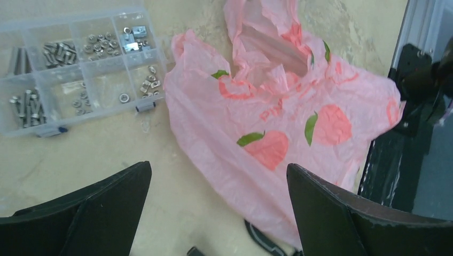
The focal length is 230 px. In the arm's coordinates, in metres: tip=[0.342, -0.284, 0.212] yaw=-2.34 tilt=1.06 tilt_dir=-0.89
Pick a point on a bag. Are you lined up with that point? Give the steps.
Bag: pixel (278, 122)
Going straight down, the gripper lands at: (194, 173)
Gap right in the image ~ 0.108 m
Gap up in the image ~ 0.068 m
Image right, in the arm's axes = (cos(yaw), sin(yaw)) = (cos(-2.34), sin(-2.34)) = (-0.696, -0.718)
Image up, in the arm's axes = (-sin(yaw), cos(yaw)) = (0.718, -0.696)
Move = gap right * image right + gap up * image up = 0.108 * (-0.696, -0.718) + 0.068 * (0.718, -0.696) = (-0.026, -0.125) m
Target = tip + move = (0.342, -0.284) + (-0.026, -0.125) = (0.316, -0.409) m
Distance to move = sqrt((-0.026)**2 + (-0.125)**2) = 0.128 m
Lined up (within 0.02 m)? 0.128 >= 0.02, so no
